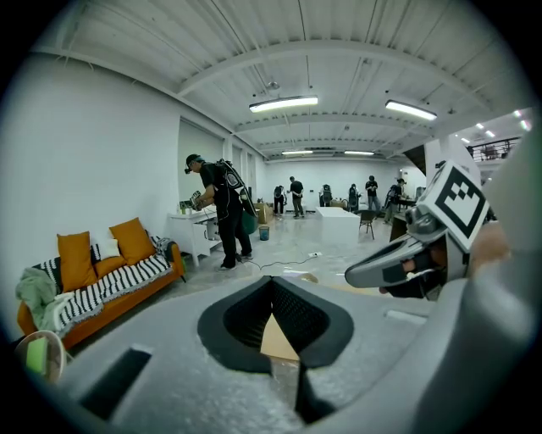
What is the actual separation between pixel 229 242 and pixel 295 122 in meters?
2.919

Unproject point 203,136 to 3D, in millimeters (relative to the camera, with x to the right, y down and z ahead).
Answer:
(-1499, -1722, 2421)

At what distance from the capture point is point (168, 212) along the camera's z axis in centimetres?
166.3

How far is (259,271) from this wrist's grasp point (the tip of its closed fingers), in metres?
1.690

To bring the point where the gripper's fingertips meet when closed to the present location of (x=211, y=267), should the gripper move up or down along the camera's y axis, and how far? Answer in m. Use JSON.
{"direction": "down", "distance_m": 0.739}

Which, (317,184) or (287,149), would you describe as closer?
(287,149)

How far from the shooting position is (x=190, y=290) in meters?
1.198

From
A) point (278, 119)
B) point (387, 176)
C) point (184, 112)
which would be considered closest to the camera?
point (184, 112)

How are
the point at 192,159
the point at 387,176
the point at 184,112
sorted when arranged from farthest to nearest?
the point at 387,176, the point at 184,112, the point at 192,159

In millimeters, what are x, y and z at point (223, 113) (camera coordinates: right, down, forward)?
(-1060, -2249, 2326)

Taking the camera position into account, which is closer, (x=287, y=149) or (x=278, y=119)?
(x=278, y=119)

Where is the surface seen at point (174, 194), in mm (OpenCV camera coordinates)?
(-1552, -307, 1759)

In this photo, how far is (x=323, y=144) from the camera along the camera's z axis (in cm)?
401.5

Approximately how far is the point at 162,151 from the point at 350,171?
19.518ft

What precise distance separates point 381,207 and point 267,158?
535.2 centimetres

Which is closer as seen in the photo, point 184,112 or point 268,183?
point 184,112

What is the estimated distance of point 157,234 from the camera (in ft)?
4.890

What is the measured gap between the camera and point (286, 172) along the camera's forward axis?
5281 mm

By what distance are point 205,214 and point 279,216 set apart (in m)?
3.421

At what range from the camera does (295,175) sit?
17.161ft

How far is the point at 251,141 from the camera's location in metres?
4.024

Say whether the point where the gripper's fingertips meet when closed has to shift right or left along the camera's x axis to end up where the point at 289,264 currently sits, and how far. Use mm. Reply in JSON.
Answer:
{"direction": "right", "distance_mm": 265}

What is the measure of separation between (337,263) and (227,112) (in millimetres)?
3630

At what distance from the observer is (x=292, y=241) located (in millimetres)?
2635

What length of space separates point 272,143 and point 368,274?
16.718 ft

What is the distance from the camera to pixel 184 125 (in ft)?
6.118

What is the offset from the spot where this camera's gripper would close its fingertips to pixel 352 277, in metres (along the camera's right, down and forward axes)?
(0.094, 0.026, 0.023)
